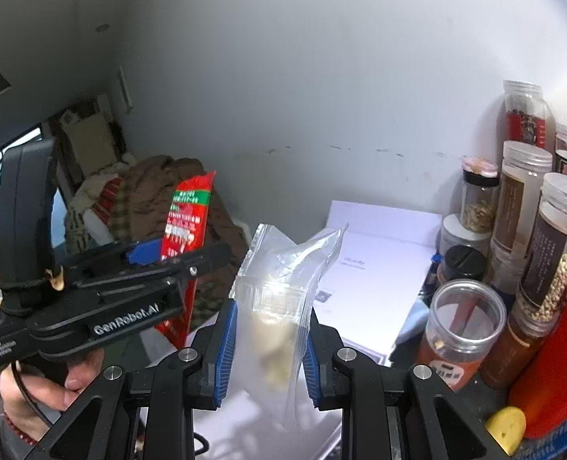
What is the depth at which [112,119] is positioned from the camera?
2318mm

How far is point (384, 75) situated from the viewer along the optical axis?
32.7 centimetres

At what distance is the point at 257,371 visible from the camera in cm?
10.8

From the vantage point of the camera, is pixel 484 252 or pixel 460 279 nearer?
pixel 460 279

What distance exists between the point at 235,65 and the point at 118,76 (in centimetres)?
168.4

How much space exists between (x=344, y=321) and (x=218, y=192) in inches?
31.75

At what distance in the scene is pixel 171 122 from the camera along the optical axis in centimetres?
103.3

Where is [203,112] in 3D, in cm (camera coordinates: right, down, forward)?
(-26.9, -40.7, 77.7)

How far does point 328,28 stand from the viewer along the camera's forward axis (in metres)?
0.340

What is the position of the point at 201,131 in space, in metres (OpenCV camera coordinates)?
(-0.296, -0.367, 0.850)

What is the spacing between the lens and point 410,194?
399mm

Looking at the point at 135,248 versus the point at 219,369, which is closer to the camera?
the point at 219,369

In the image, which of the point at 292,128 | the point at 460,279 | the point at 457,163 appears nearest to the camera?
the point at 460,279

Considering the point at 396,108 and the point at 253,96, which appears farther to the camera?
the point at 253,96

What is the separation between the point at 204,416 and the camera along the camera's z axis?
238mm

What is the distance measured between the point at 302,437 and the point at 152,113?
152.9 cm

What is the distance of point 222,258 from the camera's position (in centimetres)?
17.2

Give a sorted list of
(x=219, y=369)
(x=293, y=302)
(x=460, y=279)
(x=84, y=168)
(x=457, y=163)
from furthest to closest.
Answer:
1. (x=84, y=168)
2. (x=457, y=163)
3. (x=460, y=279)
4. (x=293, y=302)
5. (x=219, y=369)

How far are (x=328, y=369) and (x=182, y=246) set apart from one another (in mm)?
136

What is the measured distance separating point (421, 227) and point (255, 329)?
1.211 ft

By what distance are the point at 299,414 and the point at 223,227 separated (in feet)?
2.323

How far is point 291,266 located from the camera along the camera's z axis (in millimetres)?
118

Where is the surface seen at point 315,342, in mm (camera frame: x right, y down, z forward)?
(12, 40, 84)
